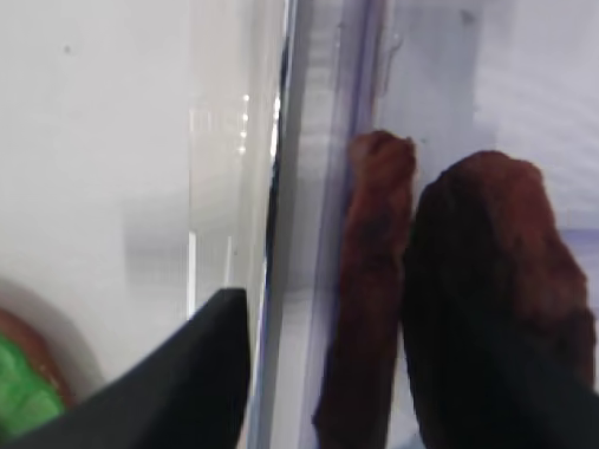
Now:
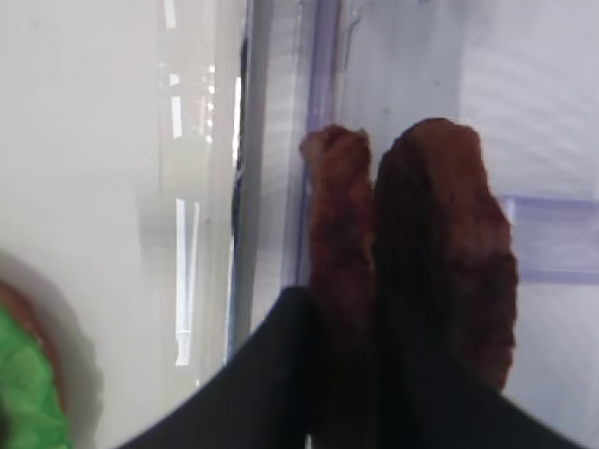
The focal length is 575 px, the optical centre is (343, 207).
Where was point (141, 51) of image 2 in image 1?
[170, 75]
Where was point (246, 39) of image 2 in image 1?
[280, 63]
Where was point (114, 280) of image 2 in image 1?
[134, 316]
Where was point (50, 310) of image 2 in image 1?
[66, 347]
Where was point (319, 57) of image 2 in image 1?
[356, 82]
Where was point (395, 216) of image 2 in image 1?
[443, 256]
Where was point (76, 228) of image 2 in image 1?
[96, 261]
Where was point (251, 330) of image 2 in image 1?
[277, 369]
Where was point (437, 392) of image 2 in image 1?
on the gripper
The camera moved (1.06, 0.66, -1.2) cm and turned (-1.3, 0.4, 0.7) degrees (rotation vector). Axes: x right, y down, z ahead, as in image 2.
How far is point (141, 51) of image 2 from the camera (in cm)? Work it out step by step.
Match in image 1: (170, 75)
Lens distortion: small
Corrected for the turn = (170, 75) rotated by (1.3, -0.4, -0.7) degrees = (163, 63)
Parallax in x = 163 - 141 = 22 px
Pixels from centre = 163 - 343 = -180 px
Depth = (focal length * move right - pixels from centre * move ahead) / parallax = (575 * 1.06 - (-180) * (-1.2)) / 22 = (609.5 - 216) / 22 = 393.5 / 22 = 17.9 cm
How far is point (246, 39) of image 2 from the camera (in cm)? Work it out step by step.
Match in image 1: (280, 63)
Lens distortion: small
Corrected for the turn = (280, 63) rotated by (1.3, -0.4, -0.7) degrees = (274, 50)
Parallax in x = 274 - 246 = 28 px
Pixels from centre = 274 - 343 = -69 px
Depth = (focal length * move right - pixels from centre * move ahead) / parallax = (575 * 1.06 - (-69) * (-1.2)) / 28 = (609.5 - 82.8) / 28 = 526.7 / 28 = 18.8 cm
